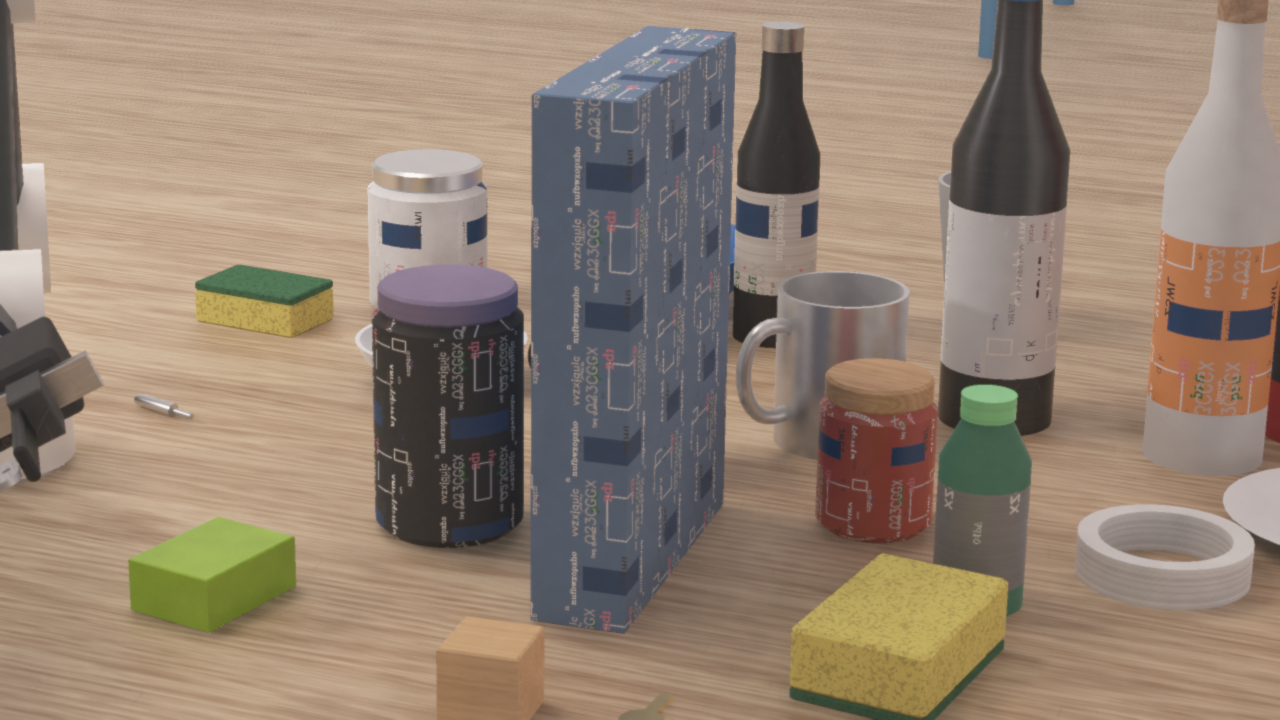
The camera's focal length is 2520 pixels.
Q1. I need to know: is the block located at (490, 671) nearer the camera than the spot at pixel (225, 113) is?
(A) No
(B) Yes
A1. B

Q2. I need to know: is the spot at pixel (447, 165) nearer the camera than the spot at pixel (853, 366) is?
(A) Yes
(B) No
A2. B

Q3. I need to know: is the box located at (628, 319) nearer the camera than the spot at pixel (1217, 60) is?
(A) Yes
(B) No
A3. A

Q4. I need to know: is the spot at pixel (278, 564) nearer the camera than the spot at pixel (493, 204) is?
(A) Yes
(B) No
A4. A

